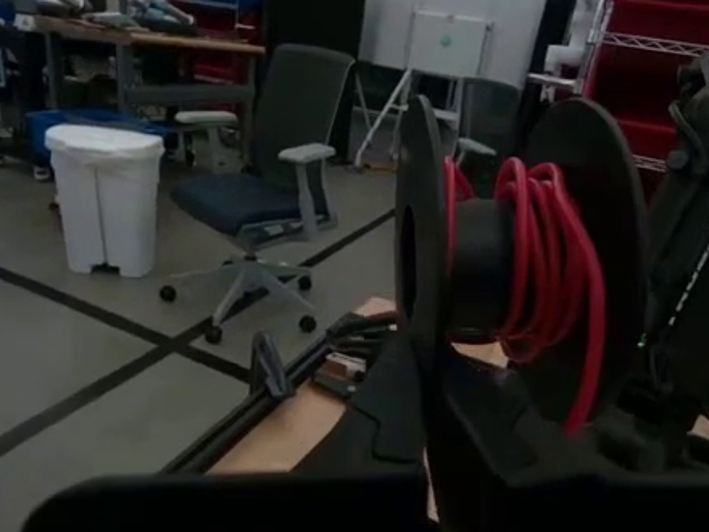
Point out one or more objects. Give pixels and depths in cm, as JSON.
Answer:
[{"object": "black spool", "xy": [482, 273], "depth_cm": 10.5}]

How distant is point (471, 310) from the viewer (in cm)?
10.8

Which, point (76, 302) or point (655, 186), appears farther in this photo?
point (76, 302)

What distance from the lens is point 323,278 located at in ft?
8.989

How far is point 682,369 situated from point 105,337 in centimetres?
199.0

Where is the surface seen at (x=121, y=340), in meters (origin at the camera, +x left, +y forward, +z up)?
(0.869, 1.984, -0.281)

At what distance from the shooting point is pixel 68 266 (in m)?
2.484

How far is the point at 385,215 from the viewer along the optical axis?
3866mm

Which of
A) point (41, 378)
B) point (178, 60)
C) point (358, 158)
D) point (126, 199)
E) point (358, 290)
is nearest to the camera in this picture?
point (41, 378)

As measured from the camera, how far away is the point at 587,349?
3.94 inches

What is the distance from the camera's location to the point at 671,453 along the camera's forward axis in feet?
1.566

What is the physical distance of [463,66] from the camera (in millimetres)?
4658

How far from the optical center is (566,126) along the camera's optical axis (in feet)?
0.379

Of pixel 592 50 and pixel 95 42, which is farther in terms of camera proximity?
pixel 95 42

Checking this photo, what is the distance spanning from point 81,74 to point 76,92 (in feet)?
0.414

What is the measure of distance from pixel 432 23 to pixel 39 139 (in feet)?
10.835

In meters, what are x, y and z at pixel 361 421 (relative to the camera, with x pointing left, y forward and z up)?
(-0.001, 0.069, -0.021)

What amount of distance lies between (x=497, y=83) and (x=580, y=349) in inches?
138.91
